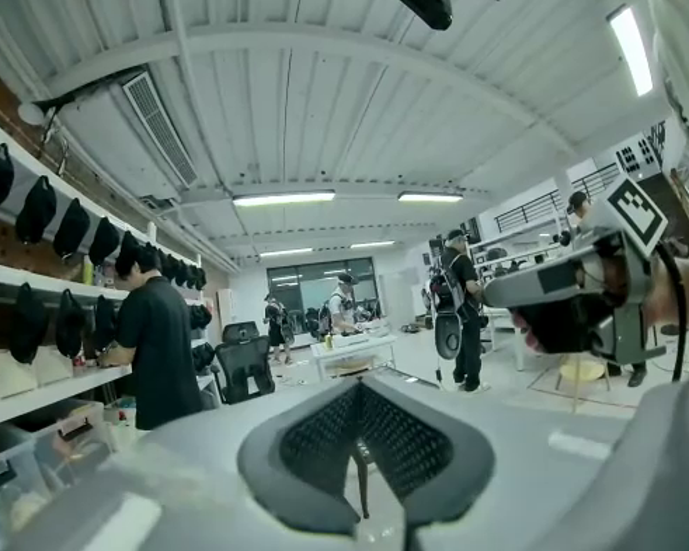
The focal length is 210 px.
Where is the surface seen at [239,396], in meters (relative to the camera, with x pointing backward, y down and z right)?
(-1.698, 1.112, -0.968)

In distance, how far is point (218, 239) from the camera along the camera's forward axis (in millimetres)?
3940

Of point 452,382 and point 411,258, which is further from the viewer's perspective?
point 411,258

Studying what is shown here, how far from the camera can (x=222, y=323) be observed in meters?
4.28

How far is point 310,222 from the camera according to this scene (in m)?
3.99

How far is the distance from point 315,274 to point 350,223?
4.584ft

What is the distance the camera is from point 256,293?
191.66 inches

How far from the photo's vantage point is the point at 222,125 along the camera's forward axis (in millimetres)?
1497

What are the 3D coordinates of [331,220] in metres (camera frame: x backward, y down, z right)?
(-4.091, -1.082, -0.252)

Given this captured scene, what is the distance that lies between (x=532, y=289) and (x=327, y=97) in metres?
2.03

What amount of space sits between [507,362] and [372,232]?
11.702 ft

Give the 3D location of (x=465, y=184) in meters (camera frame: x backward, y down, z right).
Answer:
(-3.116, -1.547, 2.044)

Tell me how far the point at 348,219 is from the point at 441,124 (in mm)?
2520

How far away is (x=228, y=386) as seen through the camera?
5.541ft

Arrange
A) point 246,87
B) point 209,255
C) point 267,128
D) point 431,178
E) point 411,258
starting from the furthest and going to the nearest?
point 411,258, point 209,255, point 431,178, point 267,128, point 246,87

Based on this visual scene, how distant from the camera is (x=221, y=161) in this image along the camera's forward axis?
1.94 metres

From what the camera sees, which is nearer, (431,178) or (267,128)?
(267,128)

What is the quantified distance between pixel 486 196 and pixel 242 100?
416.5cm

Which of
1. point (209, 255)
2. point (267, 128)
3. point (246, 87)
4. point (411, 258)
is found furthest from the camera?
point (411, 258)

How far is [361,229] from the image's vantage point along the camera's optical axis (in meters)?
4.62

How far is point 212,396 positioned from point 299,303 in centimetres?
287.8

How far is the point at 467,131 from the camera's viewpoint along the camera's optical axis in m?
1.92

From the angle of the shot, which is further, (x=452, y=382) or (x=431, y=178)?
(x=431, y=178)
